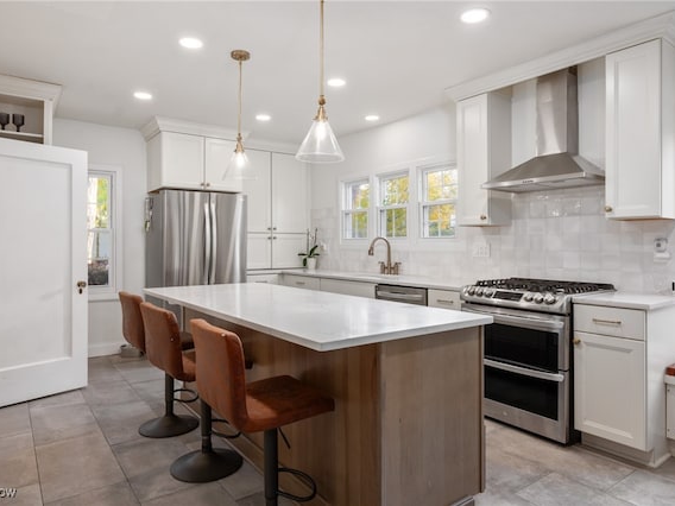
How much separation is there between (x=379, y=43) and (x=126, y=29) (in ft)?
5.29

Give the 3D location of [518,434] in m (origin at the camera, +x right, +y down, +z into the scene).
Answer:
(1.19, 1.19, 2.97)

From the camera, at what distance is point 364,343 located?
1.58 m

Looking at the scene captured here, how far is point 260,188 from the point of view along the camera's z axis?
5.77 metres

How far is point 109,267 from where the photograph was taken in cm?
493

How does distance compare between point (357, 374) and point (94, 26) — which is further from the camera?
point (94, 26)

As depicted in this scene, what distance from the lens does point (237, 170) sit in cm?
316

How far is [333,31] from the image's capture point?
111 inches

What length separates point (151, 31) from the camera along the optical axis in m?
2.83

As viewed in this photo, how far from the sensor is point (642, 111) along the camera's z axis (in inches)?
109

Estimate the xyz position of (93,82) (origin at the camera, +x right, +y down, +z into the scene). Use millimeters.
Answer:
(-2005, -1400, 3664)

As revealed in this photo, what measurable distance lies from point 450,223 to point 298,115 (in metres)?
1.92

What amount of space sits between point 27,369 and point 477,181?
12.8ft

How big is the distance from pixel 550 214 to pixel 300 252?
3.39 m

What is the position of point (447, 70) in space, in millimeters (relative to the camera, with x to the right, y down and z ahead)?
(841, -1397, 3461)

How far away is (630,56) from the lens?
9.25ft

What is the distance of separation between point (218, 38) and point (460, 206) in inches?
90.0

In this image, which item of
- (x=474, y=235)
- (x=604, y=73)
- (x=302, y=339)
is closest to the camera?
(x=302, y=339)

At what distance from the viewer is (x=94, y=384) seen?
155 inches

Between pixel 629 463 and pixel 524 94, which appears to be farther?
pixel 524 94

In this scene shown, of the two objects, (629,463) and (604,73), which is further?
(604,73)

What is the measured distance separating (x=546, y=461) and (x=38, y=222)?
400 cm

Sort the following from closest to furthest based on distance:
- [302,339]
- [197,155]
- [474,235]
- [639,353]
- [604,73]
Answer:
1. [302,339]
2. [639,353]
3. [604,73]
4. [474,235]
5. [197,155]
